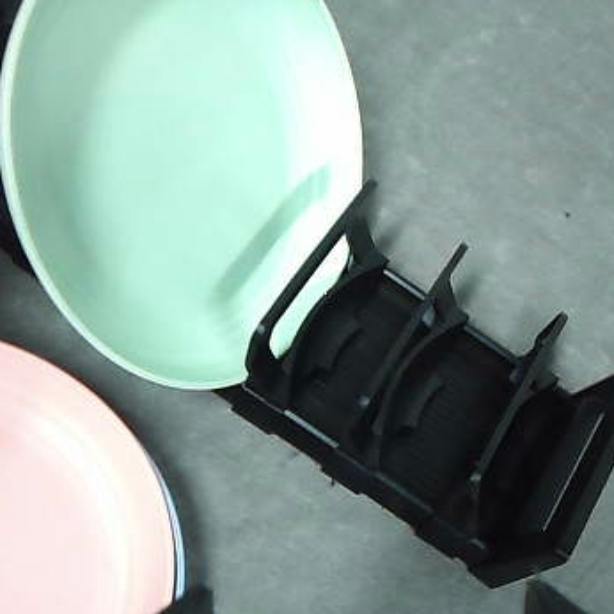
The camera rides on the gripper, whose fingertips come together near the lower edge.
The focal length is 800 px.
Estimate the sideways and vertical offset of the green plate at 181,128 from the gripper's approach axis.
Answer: 8.4 cm to the left and 6.3 cm up.
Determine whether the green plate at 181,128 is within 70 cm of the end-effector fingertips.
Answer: Yes.
